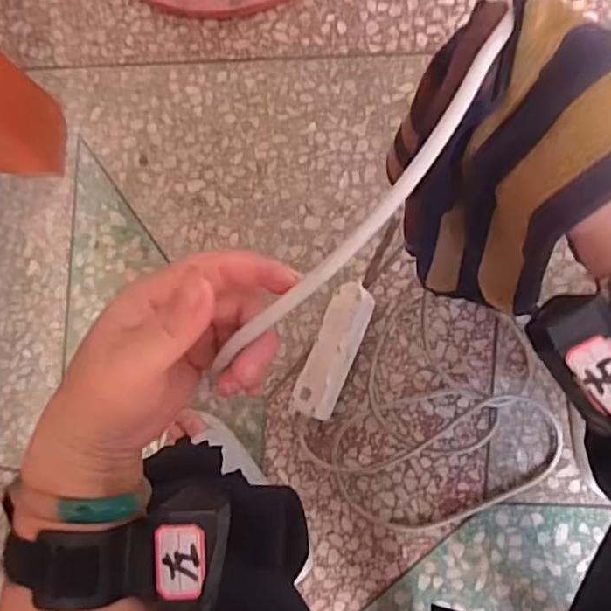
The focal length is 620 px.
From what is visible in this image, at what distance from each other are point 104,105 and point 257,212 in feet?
0.920

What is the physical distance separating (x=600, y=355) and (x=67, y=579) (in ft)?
0.858

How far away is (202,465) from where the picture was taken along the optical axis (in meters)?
0.684

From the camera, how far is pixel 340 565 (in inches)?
29.06

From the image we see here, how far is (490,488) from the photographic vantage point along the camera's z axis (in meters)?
0.718

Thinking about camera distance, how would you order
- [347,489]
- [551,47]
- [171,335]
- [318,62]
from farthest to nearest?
1. [318,62]
2. [347,489]
3. [551,47]
4. [171,335]

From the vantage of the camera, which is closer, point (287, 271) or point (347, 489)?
point (287, 271)

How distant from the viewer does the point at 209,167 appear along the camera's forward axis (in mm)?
866

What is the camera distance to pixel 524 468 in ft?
2.334

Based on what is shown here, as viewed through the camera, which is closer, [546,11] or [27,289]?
[546,11]

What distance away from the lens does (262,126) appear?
85.3cm

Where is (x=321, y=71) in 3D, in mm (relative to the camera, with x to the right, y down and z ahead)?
(23, -306, 850)

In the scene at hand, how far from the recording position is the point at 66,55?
93.0 cm

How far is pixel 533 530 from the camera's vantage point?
0.699 m

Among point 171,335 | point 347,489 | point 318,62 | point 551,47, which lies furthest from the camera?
point 318,62

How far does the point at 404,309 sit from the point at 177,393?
1.617 ft

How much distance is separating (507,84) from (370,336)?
50.3cm

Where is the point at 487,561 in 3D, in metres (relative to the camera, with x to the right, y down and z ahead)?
(0.215, 0.303, 0.699)

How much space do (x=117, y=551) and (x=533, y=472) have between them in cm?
55.6

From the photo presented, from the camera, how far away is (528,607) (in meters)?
0.684

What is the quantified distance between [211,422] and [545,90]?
59.4 centimetres

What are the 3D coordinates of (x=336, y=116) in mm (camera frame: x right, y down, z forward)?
(43, -244, 835)

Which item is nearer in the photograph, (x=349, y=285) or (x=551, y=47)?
(x=551, y=47)
